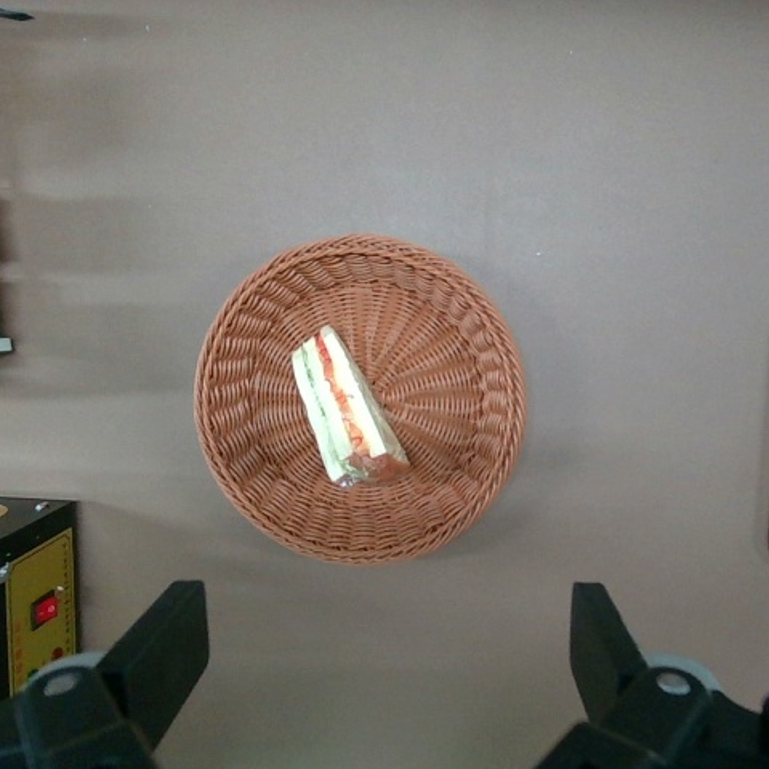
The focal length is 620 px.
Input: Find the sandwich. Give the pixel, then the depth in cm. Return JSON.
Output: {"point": [345, 407], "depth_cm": 50.7}
